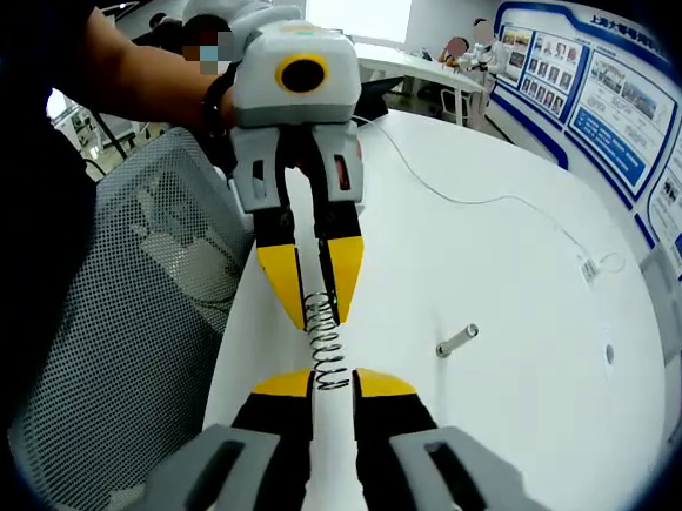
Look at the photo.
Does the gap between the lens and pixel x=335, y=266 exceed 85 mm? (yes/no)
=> yes
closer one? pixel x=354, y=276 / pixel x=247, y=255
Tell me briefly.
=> For pixel x=354, y=276 versus pixel x=247, y=255, closer to the camera is pixel x=354, y=276.
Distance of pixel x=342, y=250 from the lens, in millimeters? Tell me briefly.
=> In this image, the depth of pixel x=342, y=250 is roughly 136 mm.
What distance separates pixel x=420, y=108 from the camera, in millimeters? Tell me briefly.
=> Looking through the camera, pixel x=420, y=108 is about 2192 mm away.
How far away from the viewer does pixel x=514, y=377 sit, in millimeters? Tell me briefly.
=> From where the picture was taken, pixel x=514, y=377 is about 202 mm away.
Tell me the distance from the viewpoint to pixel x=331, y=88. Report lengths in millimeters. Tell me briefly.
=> The range from the camera to pixel x=331, y=88 is 117 mm.
